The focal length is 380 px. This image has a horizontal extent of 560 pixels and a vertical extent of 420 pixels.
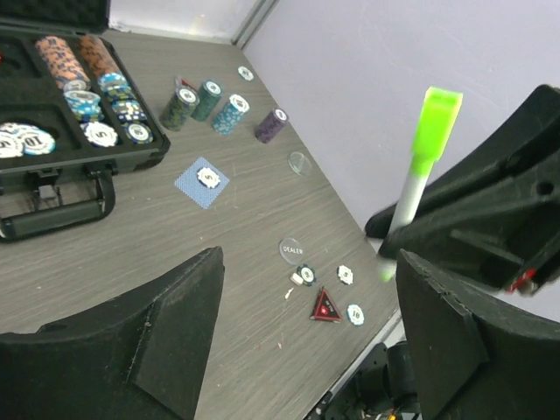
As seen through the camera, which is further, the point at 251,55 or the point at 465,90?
the point at 251,55

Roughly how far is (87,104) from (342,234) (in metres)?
0.50

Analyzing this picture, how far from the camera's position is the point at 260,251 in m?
0.62

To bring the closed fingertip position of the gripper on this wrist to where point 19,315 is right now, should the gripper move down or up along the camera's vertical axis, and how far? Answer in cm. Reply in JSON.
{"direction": "down", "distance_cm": 8.6}

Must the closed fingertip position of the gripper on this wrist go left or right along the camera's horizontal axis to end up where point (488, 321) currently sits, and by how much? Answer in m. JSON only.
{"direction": "right", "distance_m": 0.031}

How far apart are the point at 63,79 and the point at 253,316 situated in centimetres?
39.7

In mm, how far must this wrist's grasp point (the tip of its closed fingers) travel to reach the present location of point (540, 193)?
115

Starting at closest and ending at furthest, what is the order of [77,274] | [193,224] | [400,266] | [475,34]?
1. [400,266]
2. [77,274]
3. [193,224]
4. [475,34]

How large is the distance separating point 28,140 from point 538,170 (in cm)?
49.6

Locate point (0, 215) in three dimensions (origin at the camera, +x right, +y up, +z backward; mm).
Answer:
(-297, -6, -429)

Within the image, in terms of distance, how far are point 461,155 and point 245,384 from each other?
1.784 feet

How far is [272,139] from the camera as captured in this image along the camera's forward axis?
0.80 metres

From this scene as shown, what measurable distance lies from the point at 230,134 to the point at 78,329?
2.237ft

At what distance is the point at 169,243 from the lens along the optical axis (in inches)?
21.02

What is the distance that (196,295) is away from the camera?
118mm

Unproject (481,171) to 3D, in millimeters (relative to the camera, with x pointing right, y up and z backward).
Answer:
(102, 20, -183)

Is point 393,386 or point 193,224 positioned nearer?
point 393,386

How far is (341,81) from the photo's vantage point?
0.81m

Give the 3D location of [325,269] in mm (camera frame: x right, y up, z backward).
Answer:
(86, -110, -691)

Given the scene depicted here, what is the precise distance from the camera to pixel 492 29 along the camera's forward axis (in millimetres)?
610

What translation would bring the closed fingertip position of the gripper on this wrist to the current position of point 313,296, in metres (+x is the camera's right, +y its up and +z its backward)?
(0.047, -0.128, -0.490)

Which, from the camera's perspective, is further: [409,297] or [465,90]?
[465,90]

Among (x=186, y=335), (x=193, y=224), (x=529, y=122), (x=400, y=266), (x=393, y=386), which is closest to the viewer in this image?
(x=186, y=335)

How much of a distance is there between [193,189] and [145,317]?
53.6 centimetres

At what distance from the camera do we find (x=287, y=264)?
25.25 inches

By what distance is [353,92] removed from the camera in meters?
0.80

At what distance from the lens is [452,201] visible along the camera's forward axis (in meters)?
0.18
